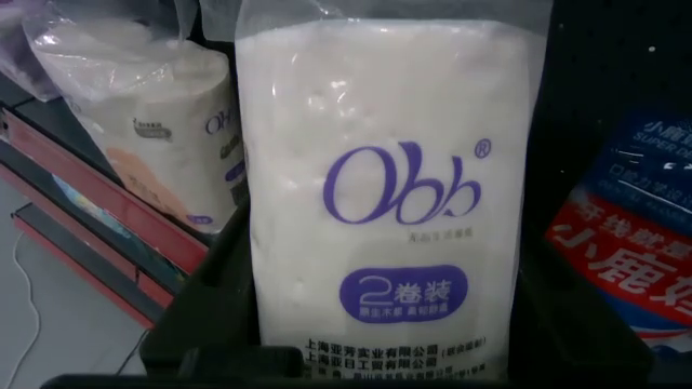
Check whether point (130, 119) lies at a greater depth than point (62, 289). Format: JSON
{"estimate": false}
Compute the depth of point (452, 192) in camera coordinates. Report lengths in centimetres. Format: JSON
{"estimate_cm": 6.6}
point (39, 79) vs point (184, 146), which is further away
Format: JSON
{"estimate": "point (39, 79)"}
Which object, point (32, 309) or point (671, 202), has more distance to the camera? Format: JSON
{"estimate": "point (32, 309)"}
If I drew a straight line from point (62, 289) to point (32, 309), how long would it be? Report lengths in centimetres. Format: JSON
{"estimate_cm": 9.3}
